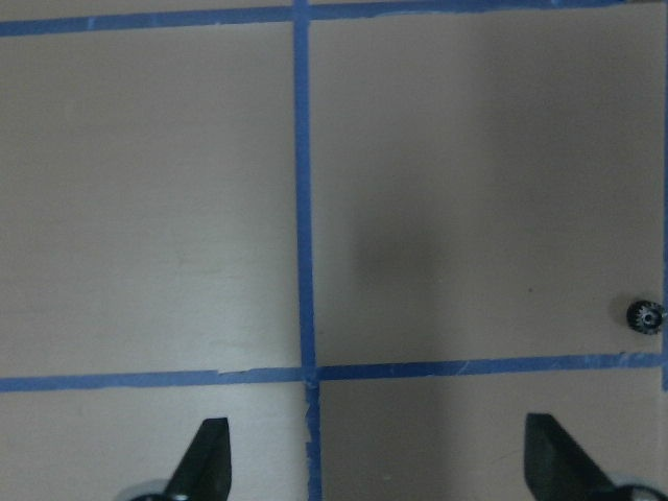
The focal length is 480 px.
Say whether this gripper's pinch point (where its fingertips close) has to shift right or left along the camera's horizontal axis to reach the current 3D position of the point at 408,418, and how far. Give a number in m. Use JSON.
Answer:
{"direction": "right", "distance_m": 0.035}

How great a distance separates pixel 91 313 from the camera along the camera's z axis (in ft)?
1.042

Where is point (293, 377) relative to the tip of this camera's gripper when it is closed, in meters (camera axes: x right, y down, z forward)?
(-0.040, 0.024, 0.155)

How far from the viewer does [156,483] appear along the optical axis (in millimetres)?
318

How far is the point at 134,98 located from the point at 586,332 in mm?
330

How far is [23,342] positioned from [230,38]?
9.51 inches

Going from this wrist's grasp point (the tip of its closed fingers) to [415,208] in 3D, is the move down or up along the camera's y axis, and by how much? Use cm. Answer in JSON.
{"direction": "up", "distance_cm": 8.6}

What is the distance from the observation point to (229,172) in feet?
1.031

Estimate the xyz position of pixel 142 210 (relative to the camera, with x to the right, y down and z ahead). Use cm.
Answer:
(-12.7, -2.8, 31.6)

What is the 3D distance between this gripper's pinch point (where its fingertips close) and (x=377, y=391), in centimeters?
15.9

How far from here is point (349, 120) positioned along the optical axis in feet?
1.016

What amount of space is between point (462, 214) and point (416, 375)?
108mm

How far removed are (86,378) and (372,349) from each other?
0.620 ft

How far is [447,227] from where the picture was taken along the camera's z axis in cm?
31.2

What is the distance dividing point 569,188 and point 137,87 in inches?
11.30

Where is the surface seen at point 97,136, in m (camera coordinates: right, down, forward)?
(-0.156, -0.076, 0.315)

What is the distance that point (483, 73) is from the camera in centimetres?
30.8

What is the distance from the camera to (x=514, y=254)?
313 mm

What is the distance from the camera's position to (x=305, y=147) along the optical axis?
1.022 feet

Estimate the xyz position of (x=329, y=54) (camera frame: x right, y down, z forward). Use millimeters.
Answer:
(-5, -126, 309)

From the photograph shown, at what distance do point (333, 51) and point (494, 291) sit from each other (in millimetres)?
185

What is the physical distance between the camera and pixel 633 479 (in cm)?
31.5
